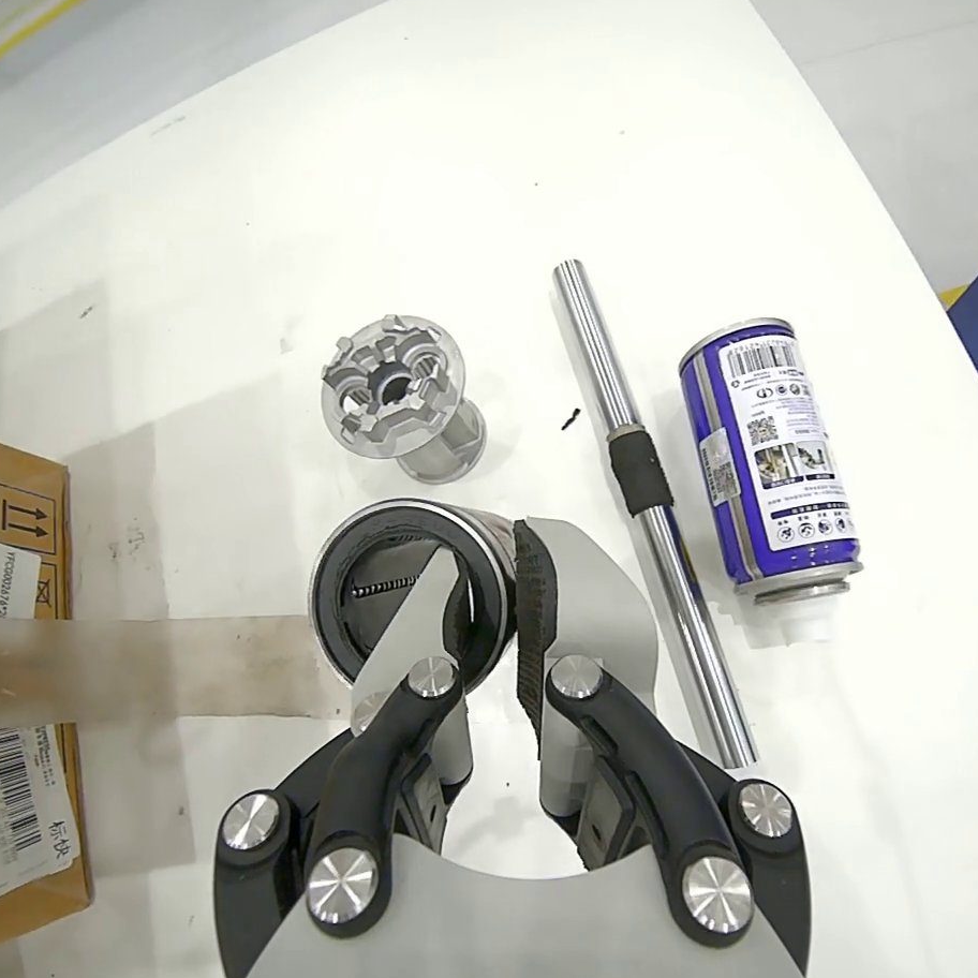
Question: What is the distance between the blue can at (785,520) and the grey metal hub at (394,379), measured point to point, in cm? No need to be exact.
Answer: Straight line: 15 centimeters.

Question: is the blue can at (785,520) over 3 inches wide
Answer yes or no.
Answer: No

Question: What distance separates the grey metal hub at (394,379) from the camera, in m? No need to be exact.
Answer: Looks like 0.20 meters.

